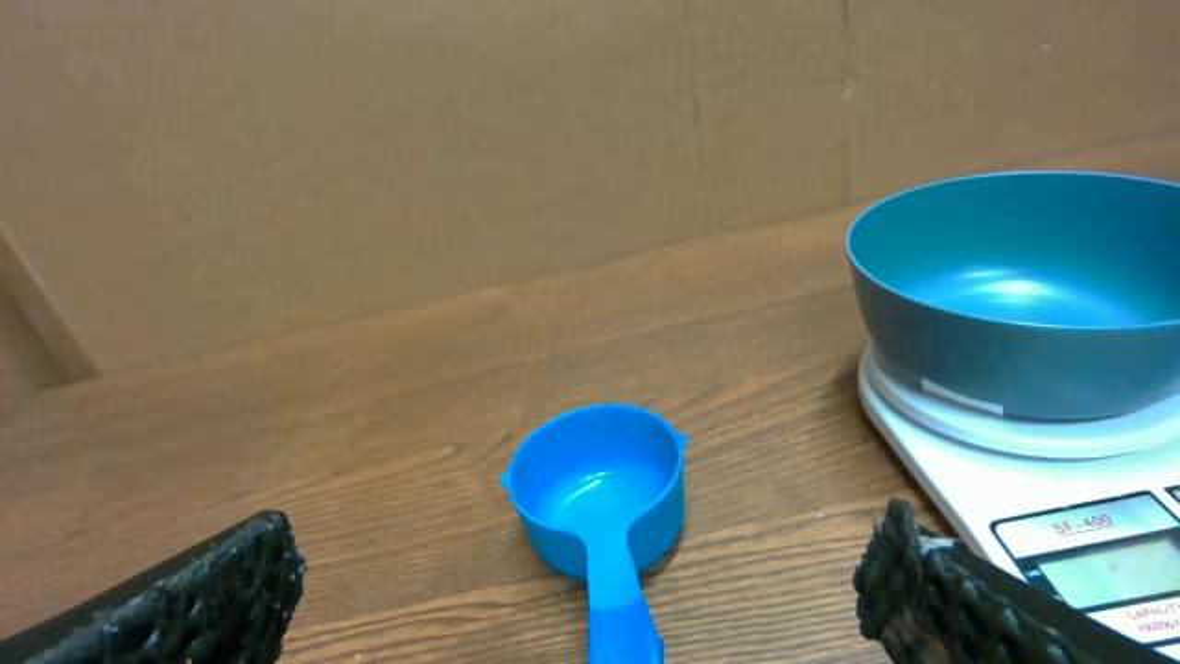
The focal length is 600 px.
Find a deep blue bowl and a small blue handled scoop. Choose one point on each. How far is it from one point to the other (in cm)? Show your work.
Deep blue bowl: pixel (1024, 297), depth ≈ 34.2 cm
Small blue handled scoop: pixel (600, 497), depth ≈ 32.8 cm
Gap across the image ≈ 26.8 cm
Depth gap = 34.2 - 32.8 = 1.4 cm
Straight-line distance = √(gap across the image² + depth gap²) = √(26.8² + 1.4²) = 26.8 cm
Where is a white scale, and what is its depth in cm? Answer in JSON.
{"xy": [1107, 543], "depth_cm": 23.3}
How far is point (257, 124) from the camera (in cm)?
52.8
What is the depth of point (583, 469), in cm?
33.5
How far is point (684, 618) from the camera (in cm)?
26.5
